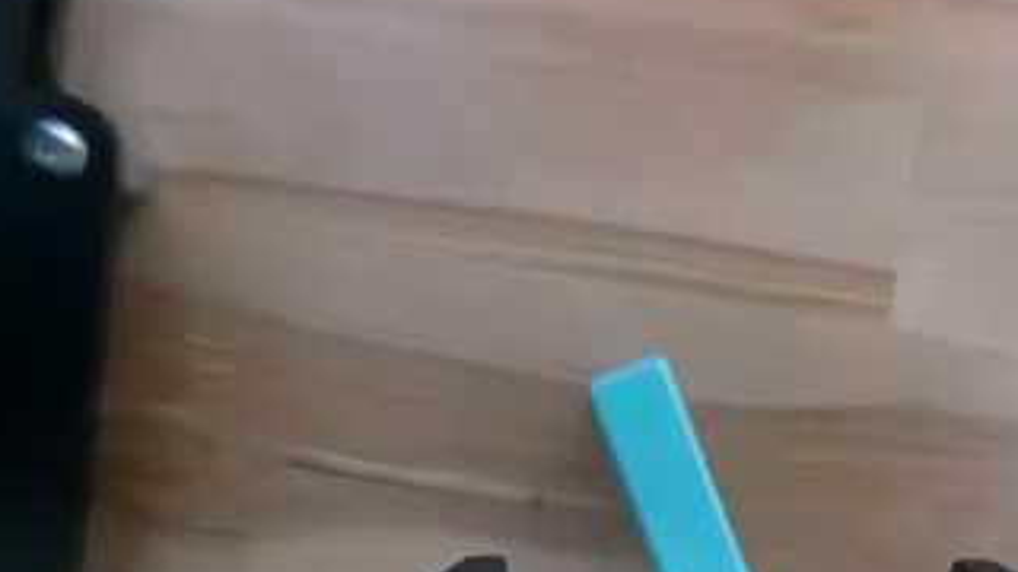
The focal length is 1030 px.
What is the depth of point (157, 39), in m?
0.21
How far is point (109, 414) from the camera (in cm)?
21.7
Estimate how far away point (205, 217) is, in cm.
21.1
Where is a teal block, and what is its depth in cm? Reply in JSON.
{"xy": [685, 525], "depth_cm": 18.4}
